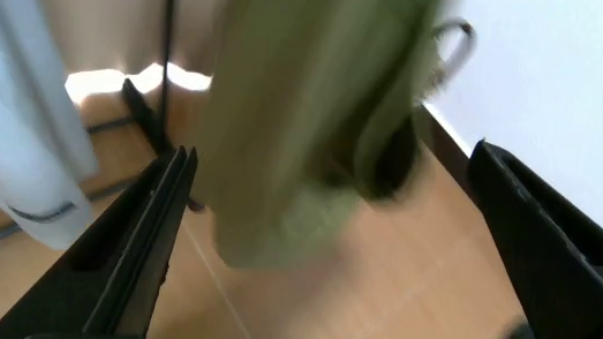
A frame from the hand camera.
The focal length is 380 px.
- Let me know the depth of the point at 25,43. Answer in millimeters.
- I'd say 311 mm.
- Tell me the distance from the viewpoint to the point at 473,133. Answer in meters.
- That's 1.195 m.
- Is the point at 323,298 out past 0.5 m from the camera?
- yes
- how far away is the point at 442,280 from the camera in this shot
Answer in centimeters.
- Maybe 100.4 cm.
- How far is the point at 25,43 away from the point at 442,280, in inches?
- The distance is about 39.5 in.
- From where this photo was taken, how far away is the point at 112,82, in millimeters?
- Roughly 938 mm from the viewpoint.
